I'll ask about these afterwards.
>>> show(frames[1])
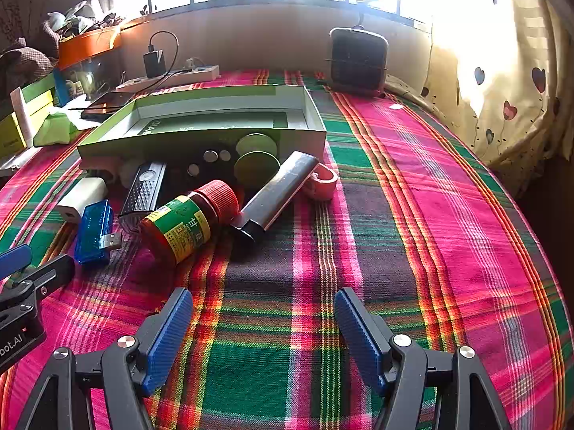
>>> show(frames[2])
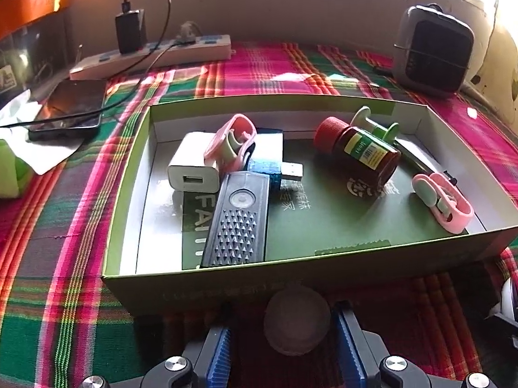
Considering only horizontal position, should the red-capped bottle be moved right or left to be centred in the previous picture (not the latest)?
right

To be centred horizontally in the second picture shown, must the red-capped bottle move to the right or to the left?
left

